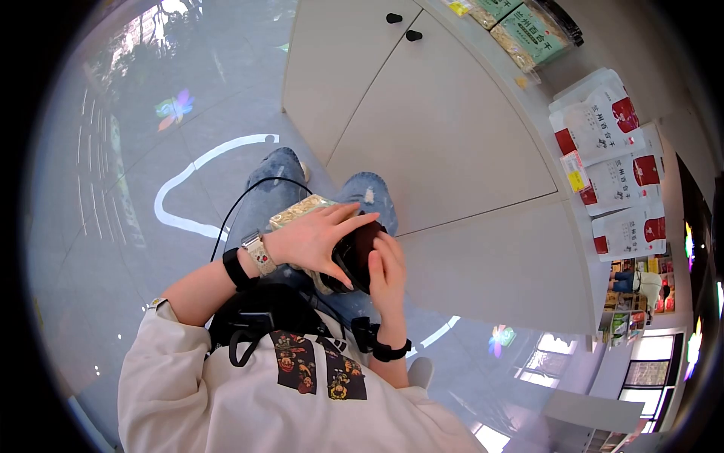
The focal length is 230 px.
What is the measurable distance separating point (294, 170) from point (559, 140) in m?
0.575

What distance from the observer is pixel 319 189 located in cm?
100.5

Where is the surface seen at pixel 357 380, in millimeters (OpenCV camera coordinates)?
(-27, 186, 246)

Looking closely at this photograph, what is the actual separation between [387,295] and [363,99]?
1.655ft

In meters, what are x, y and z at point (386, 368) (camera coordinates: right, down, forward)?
(0.013, 0.222, 0.332)

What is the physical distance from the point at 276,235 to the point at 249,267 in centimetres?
5.7

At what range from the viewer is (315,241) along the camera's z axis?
11.97 inches

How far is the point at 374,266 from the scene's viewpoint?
30.5 centimetres

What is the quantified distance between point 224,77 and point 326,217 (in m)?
1.395

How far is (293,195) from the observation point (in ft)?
1.584

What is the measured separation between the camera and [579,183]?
29.4 cm

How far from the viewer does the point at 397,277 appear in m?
0.319

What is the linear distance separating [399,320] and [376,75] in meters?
0.520

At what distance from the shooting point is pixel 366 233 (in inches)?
13.08

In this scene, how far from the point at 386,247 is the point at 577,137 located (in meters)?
0.411

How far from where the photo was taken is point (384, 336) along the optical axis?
333 mm

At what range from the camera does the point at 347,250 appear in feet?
1.107

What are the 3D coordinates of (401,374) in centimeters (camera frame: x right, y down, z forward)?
(3.9, 24.4, 34.2)
